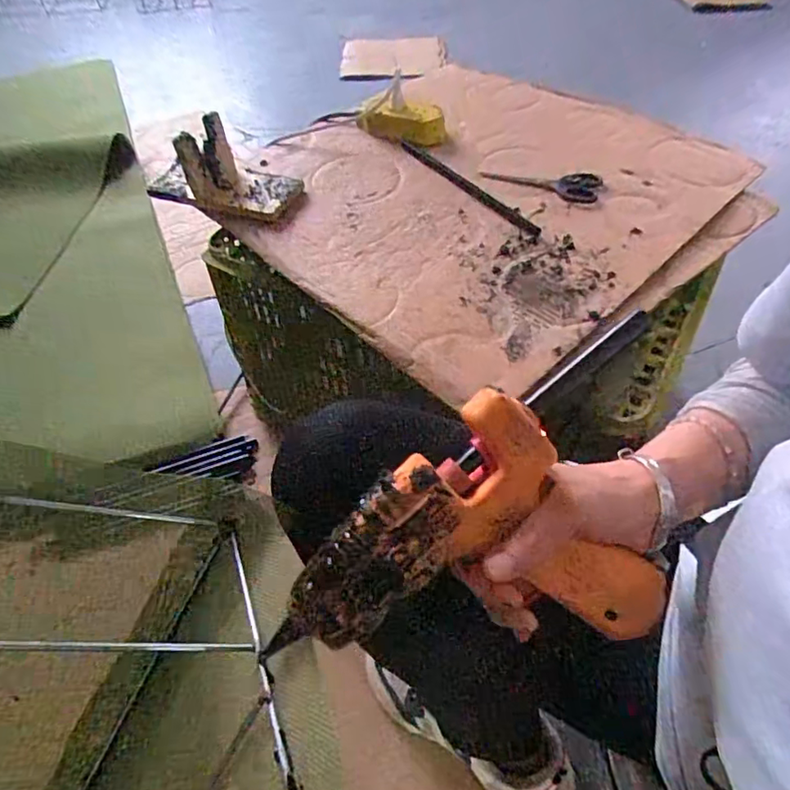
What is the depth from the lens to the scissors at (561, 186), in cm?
72.2
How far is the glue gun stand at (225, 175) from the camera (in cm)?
71.5
